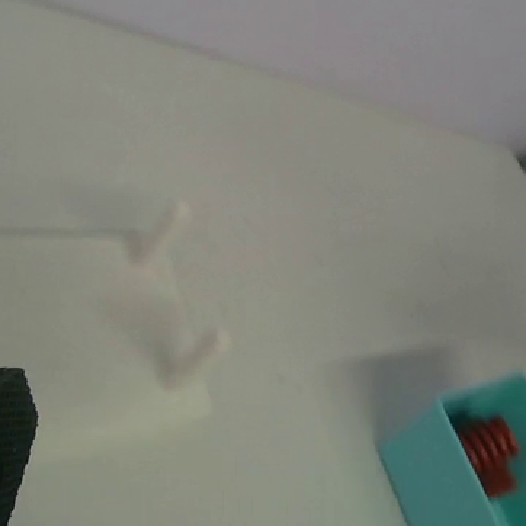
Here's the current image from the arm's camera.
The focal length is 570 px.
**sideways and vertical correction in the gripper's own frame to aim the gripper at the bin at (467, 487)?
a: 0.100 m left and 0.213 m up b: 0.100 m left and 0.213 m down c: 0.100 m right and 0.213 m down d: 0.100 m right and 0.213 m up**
c

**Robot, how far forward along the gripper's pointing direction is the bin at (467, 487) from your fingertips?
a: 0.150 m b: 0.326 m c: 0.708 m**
a

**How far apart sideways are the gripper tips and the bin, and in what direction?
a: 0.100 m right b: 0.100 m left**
a

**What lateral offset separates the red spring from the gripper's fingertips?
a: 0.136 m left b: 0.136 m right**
b

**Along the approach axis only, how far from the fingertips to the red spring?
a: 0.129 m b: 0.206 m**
b

